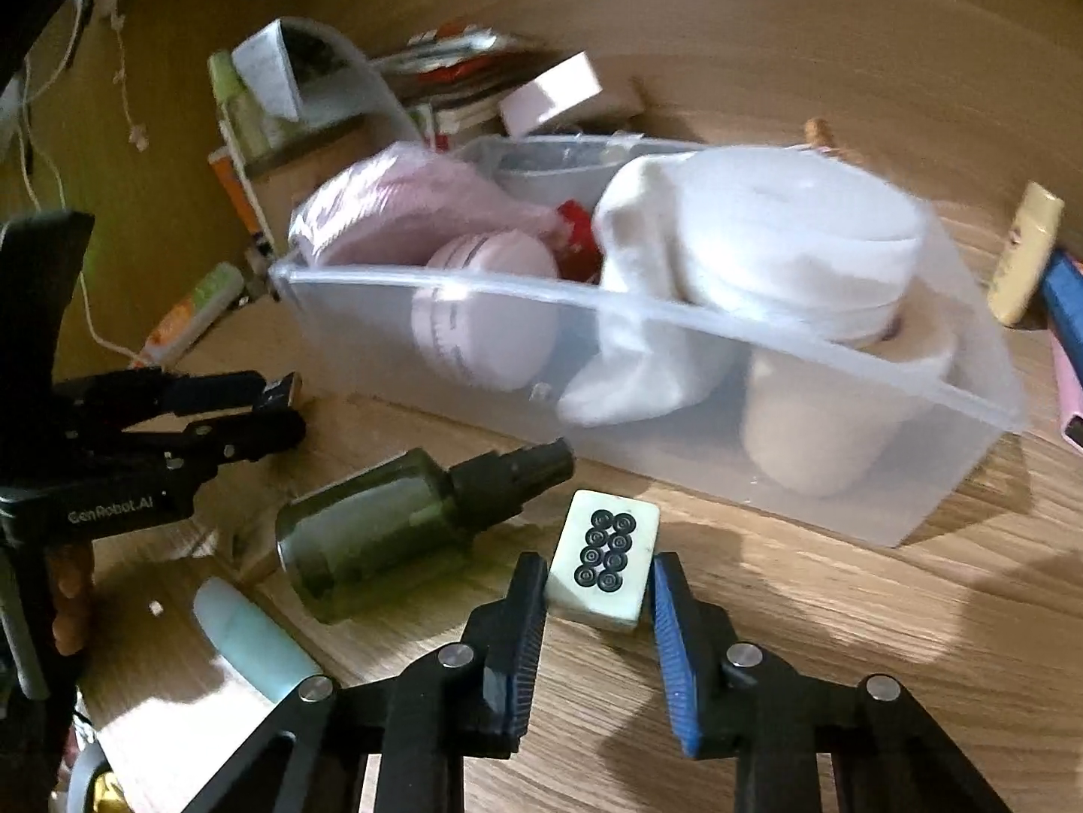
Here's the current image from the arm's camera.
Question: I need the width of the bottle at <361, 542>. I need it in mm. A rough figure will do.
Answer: About 36 mm

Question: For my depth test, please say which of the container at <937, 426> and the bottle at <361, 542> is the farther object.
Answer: The bottle

